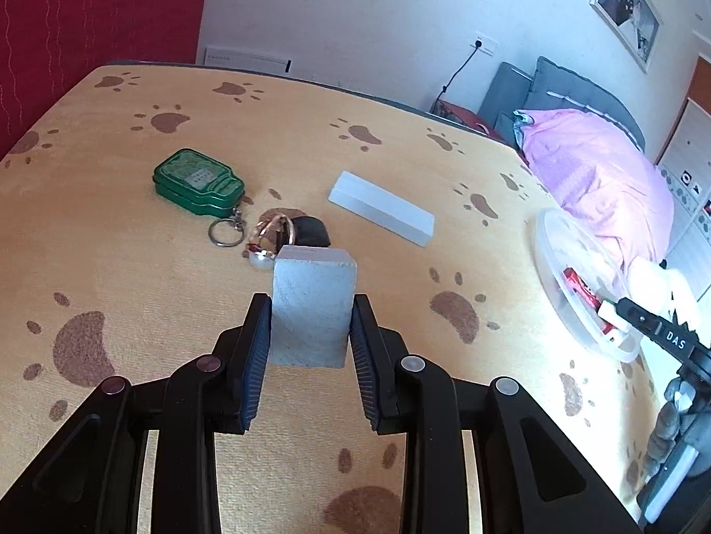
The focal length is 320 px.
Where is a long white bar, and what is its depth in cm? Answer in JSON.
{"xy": [383, 208], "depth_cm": 25.4}
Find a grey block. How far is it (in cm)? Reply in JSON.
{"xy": [313, 309], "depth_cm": 11.2}
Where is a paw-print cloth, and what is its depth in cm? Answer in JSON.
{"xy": [48, 257], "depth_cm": 15.4}
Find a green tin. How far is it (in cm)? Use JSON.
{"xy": [199, 183], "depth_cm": 21.3}
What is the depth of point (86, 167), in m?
0.22
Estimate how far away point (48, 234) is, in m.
0.17
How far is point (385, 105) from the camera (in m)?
0.48
